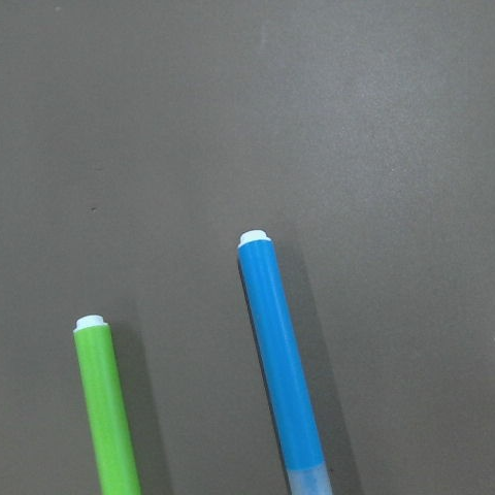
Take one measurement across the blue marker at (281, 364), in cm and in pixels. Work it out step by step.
Real size ≈ 1.5 cm
Opposite edges: (263, 369), (299, 360)
Apparent size = sqrt((299 - 263)^2 + (369 - 360)^2) = 37 px
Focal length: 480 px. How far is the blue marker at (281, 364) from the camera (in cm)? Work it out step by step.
Depth = focal length * real size / apparent size = 480 * 1.5 / 37 = 19.5 cm
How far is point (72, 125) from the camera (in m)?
0.256
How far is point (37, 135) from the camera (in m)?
0.258
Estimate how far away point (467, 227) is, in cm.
20.9
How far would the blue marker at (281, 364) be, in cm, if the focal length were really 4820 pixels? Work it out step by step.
Depth = focal length * real size / apparent size = 4820 * 1.5 / 37 = 195.4 cm
